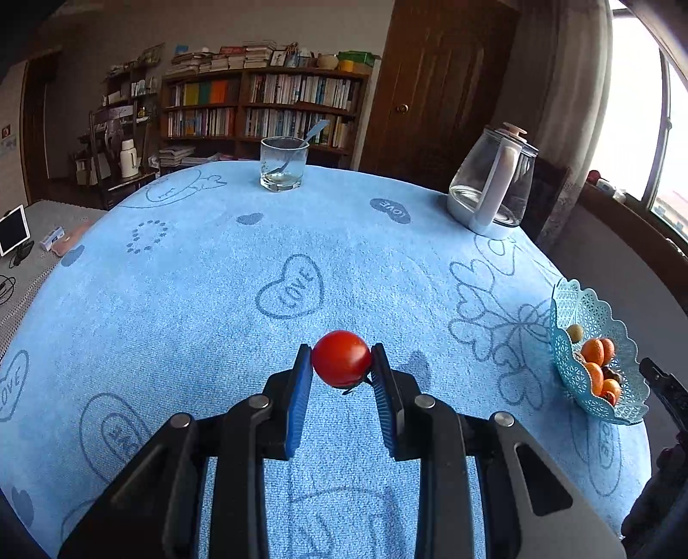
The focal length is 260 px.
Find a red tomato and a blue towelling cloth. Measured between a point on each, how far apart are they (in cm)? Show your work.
Red tomato: at (340, 358), depth ≈ 10.9 cm
Blue towelling cloth: at (214, 301), depth ≈ 20.3 cm
Difference in the image plane ≈ 10.6 cm
Depth difference = 20.3 - 10.9 = 9.4 cm
Distance = √(difference in the image plane² + depth difference²) = √(10.6² + 9.4²) = 14.2 cm
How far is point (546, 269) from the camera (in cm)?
36.9
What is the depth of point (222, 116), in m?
1.508
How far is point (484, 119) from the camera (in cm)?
135.2
